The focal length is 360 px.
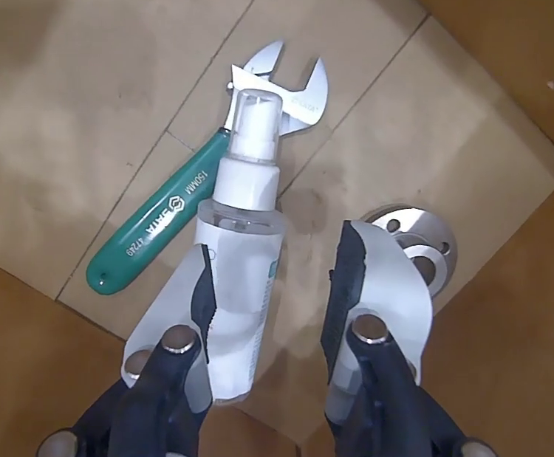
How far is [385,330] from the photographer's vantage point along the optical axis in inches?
3.35

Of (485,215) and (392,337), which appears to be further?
(485,215)

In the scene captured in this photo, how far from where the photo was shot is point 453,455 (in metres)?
0.06

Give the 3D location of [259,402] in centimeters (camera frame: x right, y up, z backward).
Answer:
(-1.2, -10.7, -20.9)

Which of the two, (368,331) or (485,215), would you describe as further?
(485,215)

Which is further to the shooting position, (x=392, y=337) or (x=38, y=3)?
(x=38, y=3)

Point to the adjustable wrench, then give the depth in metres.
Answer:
[151,232], 0.171 metres

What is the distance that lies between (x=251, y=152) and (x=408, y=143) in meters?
0.08

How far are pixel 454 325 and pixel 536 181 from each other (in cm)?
8.5

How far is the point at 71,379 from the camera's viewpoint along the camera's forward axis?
0.513ft

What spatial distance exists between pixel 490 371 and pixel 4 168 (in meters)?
0.24

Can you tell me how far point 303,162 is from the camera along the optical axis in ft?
0.56

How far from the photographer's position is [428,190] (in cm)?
17.5

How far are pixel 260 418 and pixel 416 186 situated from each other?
6.49 inches

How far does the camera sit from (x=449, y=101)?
0.536ft

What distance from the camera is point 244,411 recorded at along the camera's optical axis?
21.1cm

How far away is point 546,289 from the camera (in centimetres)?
14.9

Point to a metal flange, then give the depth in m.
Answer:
[416, 239], 0.170 m

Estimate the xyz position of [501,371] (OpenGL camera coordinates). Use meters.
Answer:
(0.096, -0.062, -0.145)
